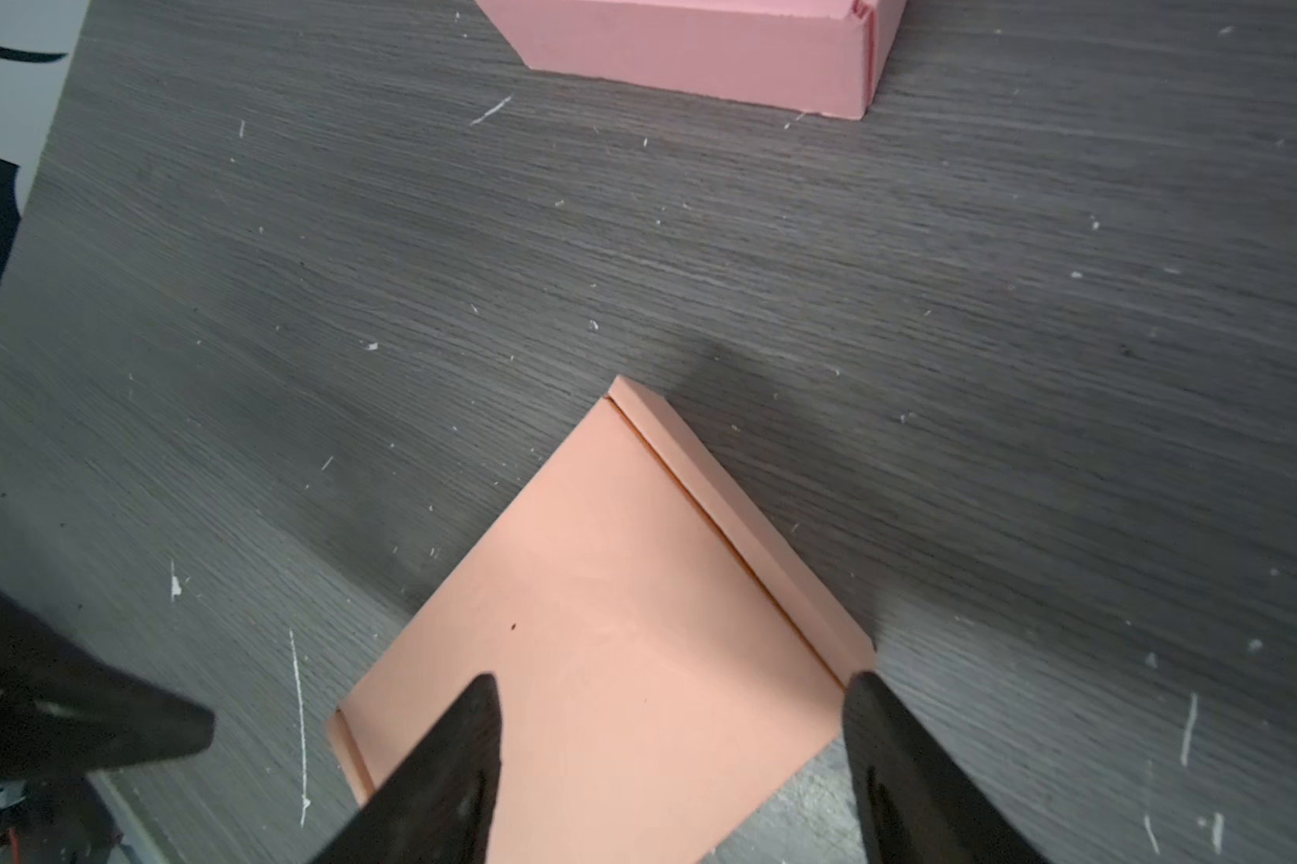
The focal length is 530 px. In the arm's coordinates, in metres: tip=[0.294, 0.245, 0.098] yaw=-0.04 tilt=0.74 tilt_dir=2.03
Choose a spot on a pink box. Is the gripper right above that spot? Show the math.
Pink box: pixel (754, 14)
Where the gripper would land: (737, 639)
Gap right in the picture: about 0.010 m
Gap up in the picture: about 0.163 m
Picture right, in the arm's axes = (cos(yaw), sin(yaw)) = (cos(-0.04), sin(-0.04)) = (0.999, -0.040)
Picture up, in the arm's axes = (-sin(yaw), cos(yaw)) = (0.040, 0.999)
Move = gap right * picture right + gap up * picture up = 0.010 * (0.999, -0.040) + 0.163 * (0.040, 0.999) = (0.017, 0.162) m
Target = tip + move = (0.294, 0.245) + (0.017, 0.162) = (0.311, 0.407) m
Distance to move = sqrt(0.017^2 + 0.162^2) = 0.163 m
Lined up (within 0.02 m)? 0.163 >= 0.02, so no
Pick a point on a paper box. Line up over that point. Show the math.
Paper box: pixel (665, 643)
Where the gripper would land: (737, 639)
Gap right in the picture: about -0.020 m
Gap up in the picture: about -0.003 m
Picture right, in the arm's axes = (cos(yaw), sin(yaw)) = (cos(-0.04), sin(-0.04)) = (0.999, -0.040)
Picture up, in the arm's axes = (-sin(yaw), cos(yaw)) = (0.040, 0.999)
Move = gap right * picture right + gap up * picture up = -0.020 * (0.999, -0.040) + (-0.003) * (0.040, 0.999) = (-0.020, -0.002) m
Target = tip + move = (0.294, 0.245) + (-0.020, -0.002) = (0.274, 0.243) m
Distance to move = sqrt((-0.020)^2 + (-0.002)^2) = 0.02010 m
Lined up before moving (within 0.02 m)? 0.02010 >= 0.02, so no
